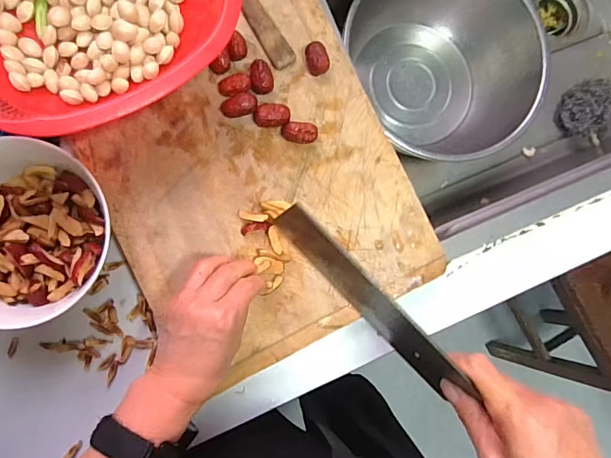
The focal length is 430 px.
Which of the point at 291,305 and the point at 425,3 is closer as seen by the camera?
the point at 291,305

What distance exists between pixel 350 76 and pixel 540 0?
58.9 cm

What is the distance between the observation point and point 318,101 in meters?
0.435

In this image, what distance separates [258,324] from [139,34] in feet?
0.951

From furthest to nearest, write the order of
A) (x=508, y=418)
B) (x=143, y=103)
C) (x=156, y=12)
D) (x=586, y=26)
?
(x=586, y=26) > (x=156, y=12) > (x=143, y=103) > (x=508, y=418)

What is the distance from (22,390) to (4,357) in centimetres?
3.6

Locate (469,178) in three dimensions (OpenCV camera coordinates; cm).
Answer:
(25.9, -8.0, 72.4)

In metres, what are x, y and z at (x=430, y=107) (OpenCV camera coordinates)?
(0.196, -0.194, 0.714)

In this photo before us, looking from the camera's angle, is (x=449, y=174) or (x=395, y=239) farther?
(x=449, y=174)

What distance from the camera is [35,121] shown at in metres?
0.296

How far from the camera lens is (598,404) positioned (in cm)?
141.0

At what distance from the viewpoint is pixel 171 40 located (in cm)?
39.1

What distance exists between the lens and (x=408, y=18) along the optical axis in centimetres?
68.6

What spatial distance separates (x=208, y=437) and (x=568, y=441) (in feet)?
0.949

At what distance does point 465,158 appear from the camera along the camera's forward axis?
0.611 meters

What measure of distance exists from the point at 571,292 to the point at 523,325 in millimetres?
249

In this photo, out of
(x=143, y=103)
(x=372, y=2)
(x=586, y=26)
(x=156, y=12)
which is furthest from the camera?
(x=586, y=26)

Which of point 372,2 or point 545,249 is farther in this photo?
point 372,2

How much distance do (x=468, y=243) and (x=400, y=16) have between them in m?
0.391

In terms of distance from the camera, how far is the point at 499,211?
0.512m

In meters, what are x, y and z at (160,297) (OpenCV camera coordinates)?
(-0.136, 0.064, 0.388)

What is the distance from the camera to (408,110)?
70.8cm

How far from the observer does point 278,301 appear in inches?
16.30
